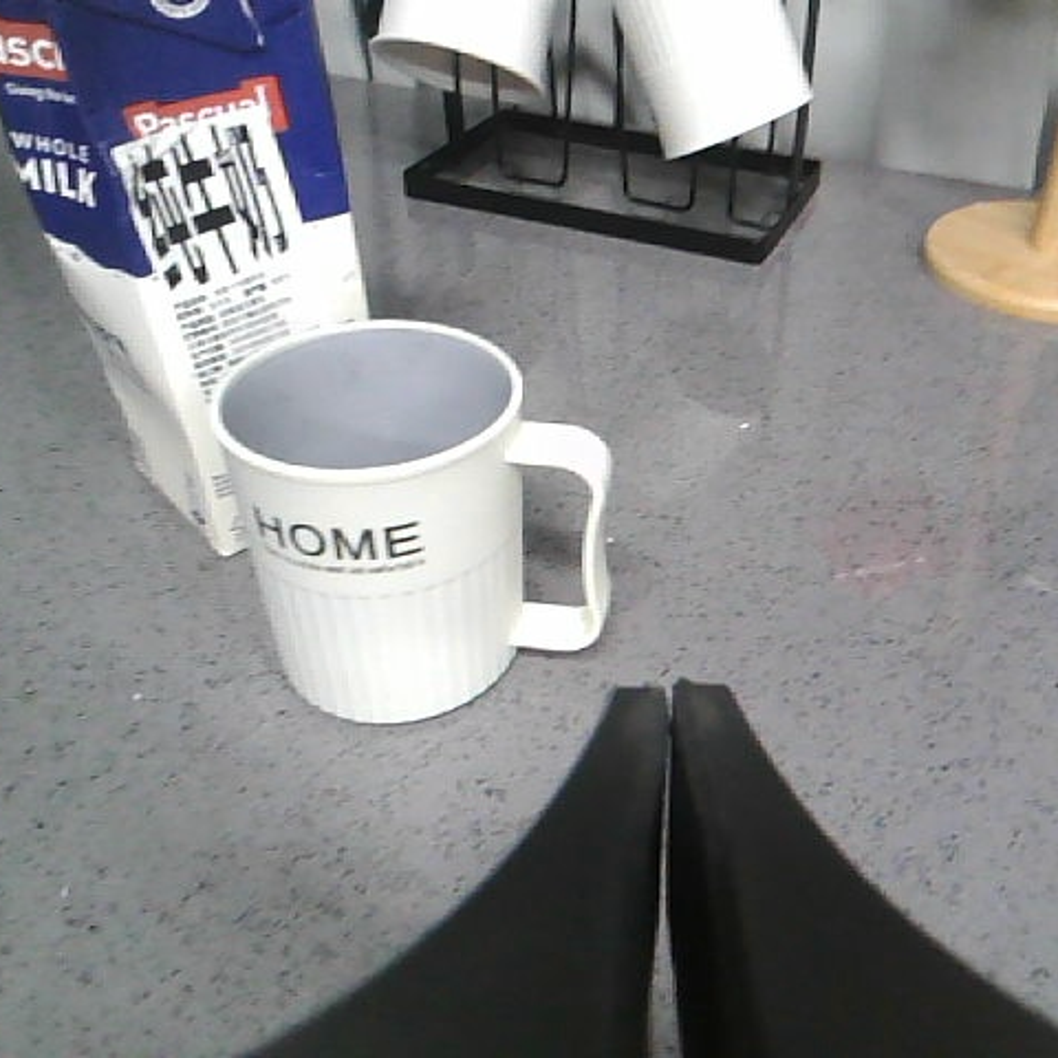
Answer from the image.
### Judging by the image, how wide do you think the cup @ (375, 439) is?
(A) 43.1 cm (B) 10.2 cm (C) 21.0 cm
B

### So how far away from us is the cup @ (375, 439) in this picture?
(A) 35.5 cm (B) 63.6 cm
A

